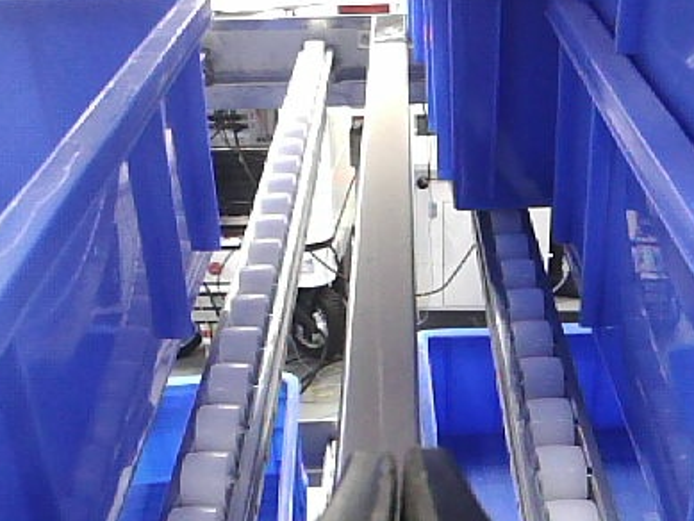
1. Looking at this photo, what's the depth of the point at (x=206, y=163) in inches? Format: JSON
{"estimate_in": 21.2}
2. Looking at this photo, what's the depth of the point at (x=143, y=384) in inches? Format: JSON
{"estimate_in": 17.4}
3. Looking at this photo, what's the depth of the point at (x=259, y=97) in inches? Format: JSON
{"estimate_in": 41.2}
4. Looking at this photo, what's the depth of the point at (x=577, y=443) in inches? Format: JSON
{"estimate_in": 17.2}
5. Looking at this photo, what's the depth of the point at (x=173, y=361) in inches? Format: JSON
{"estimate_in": 19.5}
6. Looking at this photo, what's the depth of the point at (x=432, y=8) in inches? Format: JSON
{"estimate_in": 21.6}
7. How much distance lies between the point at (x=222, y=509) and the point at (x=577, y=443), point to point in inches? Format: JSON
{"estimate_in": 6.9}
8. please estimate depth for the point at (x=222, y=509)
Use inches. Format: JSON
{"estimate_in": 16.0}
